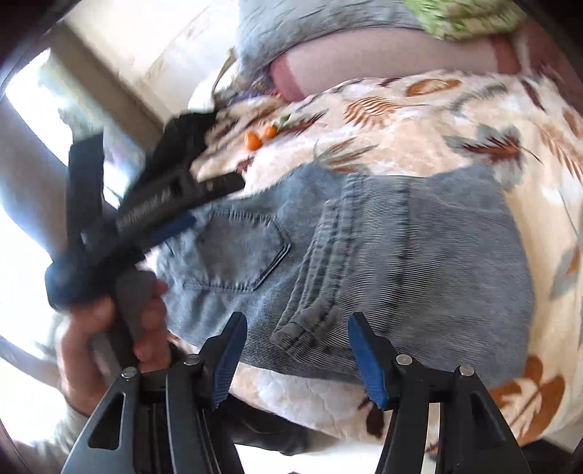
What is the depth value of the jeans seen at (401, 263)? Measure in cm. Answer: It's about 15.5 cm away.
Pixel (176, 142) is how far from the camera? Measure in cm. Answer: I'd say 57.9 cm.
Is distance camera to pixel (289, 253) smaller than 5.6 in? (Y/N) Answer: N
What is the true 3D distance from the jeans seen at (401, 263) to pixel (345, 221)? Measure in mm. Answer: roughly 66 mm
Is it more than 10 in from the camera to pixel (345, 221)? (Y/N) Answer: N
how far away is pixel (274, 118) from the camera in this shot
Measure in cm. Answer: 54.7 cm, roughly.
